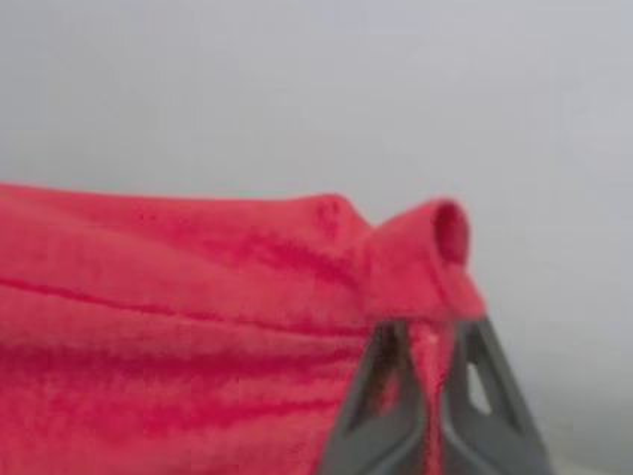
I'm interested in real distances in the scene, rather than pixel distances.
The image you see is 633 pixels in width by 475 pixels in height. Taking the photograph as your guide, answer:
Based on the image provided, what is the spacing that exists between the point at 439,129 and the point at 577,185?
0.086 metres

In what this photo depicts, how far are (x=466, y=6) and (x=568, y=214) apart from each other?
0.457 ft

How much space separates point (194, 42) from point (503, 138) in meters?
0.177

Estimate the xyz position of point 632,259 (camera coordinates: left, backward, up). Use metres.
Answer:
(-0.194, -0.429, -0.013)

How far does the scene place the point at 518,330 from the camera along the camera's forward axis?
19.60 inches

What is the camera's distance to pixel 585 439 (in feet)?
1.829

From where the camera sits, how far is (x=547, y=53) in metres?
0.362

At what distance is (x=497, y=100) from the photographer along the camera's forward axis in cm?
38.7

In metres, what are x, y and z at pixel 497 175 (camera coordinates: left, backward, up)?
(-0.105, -0.418, 0.036)

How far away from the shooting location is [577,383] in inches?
20.38

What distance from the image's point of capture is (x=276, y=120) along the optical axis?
1.444 ft

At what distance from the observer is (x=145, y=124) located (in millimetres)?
471

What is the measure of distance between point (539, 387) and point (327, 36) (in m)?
0.303

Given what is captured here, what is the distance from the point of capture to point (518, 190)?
1.381 ft

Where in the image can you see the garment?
(414, 262)
